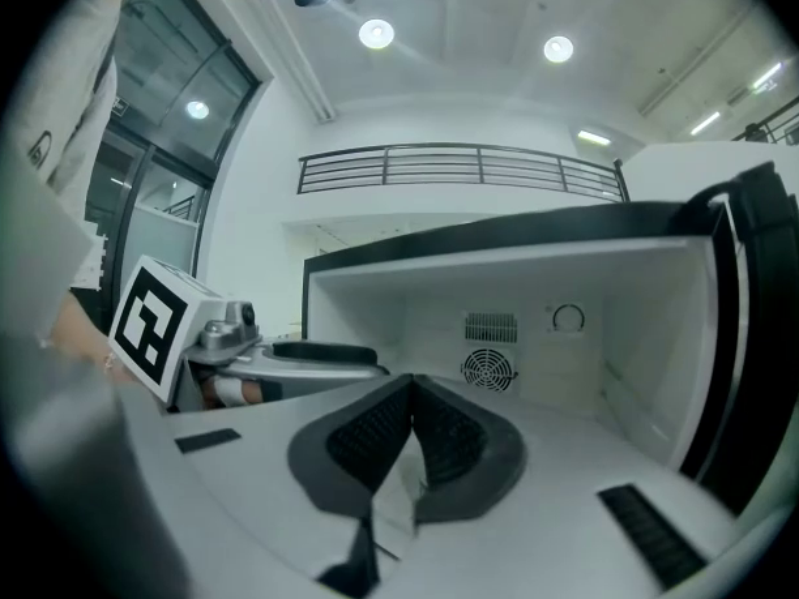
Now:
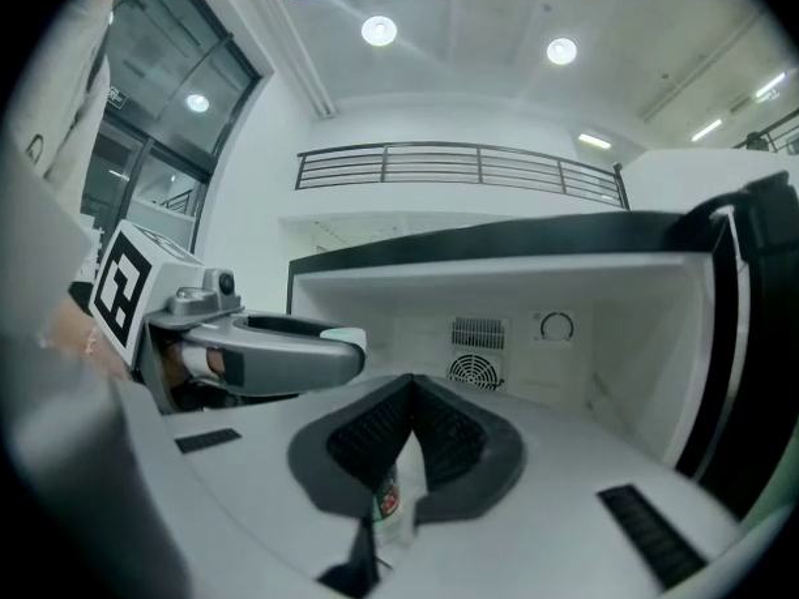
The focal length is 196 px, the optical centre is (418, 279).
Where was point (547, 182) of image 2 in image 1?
[548, 180]
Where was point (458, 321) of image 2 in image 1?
[471, 316]
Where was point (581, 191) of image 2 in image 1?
[582, 188]
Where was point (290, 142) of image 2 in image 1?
[291, 147]
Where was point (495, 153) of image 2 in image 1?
[495, 152]
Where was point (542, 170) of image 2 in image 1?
[543, 168]
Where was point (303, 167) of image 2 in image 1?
[305, 171]
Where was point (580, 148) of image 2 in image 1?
[579, 145]
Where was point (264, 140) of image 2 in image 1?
[265, 145]
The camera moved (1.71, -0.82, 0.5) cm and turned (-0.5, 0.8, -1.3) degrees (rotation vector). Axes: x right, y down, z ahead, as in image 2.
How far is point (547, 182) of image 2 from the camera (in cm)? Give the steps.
In image 1: (548, 180)
Lens distortion: too large to triangulate
Depth by eye ≈ 278.6 cm
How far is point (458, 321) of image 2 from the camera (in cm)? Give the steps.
In image 1: (471, 316)
Lens distortion: small
With the camera's turn undone = (471, 316) rotated by (0.5, -0.8, 1.3) degrees = (467, 315)
Parallax in x = 467 − 458 = 9 px, too small to triangulate
Depth by eye ≈ 32.8 cm
